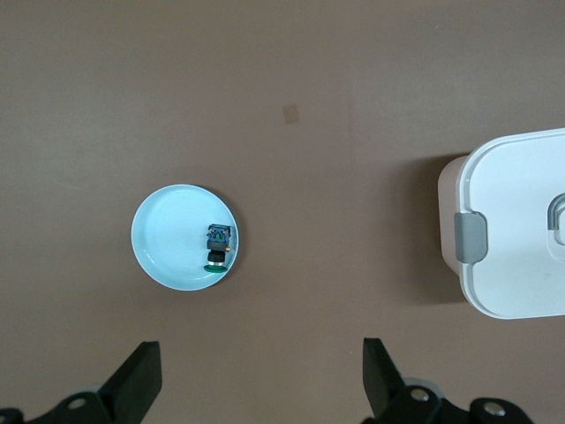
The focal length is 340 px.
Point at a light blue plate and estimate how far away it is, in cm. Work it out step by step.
Location: (173, 218)
Edges: (184, 185), (184, 290)
Size in the image = 290 - 185 = 105 px
Physical size ≈ 18.3 cm
Depth = focal length · physical size / size in the image = 340 · 18.3 / 105 = 59.3 cm
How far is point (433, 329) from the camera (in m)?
0.609
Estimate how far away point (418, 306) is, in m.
0.604
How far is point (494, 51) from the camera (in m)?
0.536
